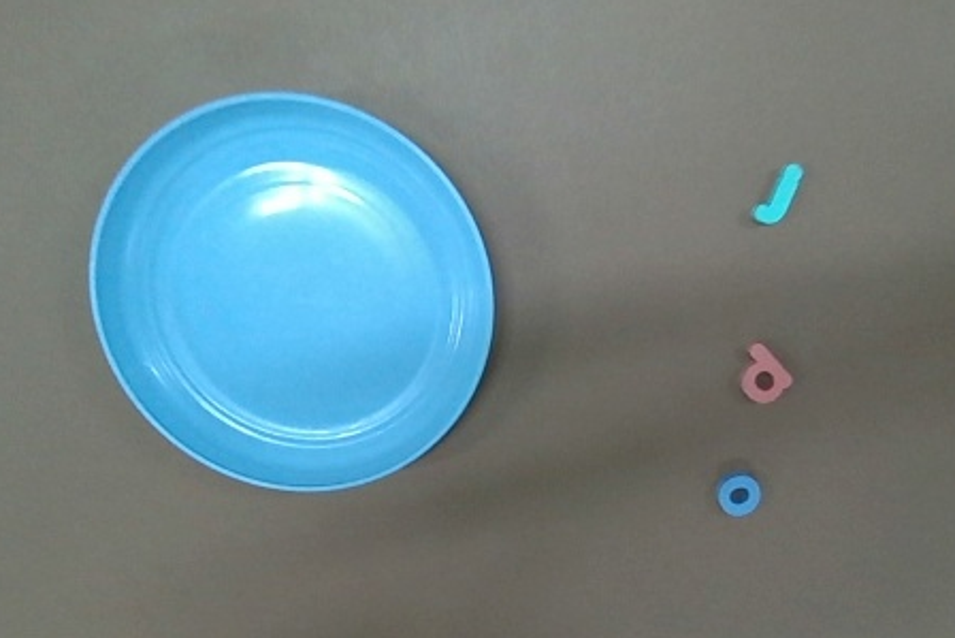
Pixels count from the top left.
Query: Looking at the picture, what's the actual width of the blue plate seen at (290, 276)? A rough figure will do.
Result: Around 8 inches
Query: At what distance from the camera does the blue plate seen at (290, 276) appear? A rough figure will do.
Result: Around 17 inches
